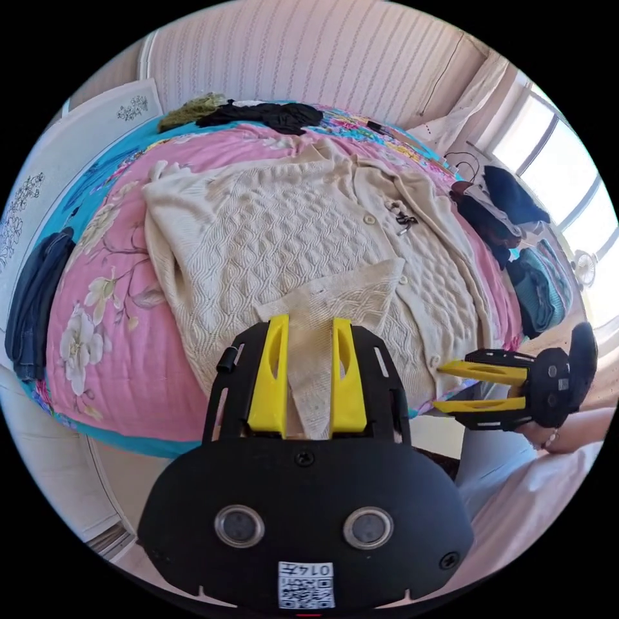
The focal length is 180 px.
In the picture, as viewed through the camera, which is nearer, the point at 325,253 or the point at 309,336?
the point at 309,336

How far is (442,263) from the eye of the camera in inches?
12.10

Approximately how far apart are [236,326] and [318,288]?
109 mm

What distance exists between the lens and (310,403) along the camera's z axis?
182 millimetres

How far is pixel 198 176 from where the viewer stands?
225mm

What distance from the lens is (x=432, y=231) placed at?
34.5cm

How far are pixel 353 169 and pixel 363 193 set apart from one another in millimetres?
101

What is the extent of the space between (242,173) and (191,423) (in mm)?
388

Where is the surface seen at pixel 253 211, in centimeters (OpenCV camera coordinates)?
(-9.2, -16.2, 24.8)

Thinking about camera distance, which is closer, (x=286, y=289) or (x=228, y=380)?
(x=228, y=380)

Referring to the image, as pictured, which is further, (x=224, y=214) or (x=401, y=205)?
(x=401, y=205)

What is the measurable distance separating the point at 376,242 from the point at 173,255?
1.032 feet

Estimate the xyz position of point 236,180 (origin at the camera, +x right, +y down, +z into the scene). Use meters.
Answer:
(-0.132, -0.235, 0.251)

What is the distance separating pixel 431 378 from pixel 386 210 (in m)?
0.35

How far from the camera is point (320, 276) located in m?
0.24

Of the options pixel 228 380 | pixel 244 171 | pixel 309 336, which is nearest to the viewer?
pixel 228 380

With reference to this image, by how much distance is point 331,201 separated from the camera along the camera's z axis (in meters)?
0.31

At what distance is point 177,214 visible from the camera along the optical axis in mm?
204

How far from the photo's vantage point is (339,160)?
359 millimetres

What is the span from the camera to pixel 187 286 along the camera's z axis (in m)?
0.19

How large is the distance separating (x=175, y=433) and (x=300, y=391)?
0.558 feet

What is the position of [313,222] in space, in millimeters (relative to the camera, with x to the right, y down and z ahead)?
(1, -150, 272)

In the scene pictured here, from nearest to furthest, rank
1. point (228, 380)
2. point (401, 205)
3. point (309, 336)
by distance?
1. point (228, 380)
2. point (309, 336)
3. point (401, 205)
